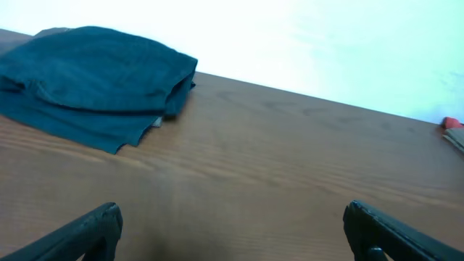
Would moving the gripper 50 centimetres in its pointing direction leave it still before the cloth at 94,80? Return a boolean.
Answer: false
How far is the cloth at 94,80 laterally from where the fingertips are? Answer in centimeters. Spell it out.
Answer: left: twenty-one centimetres
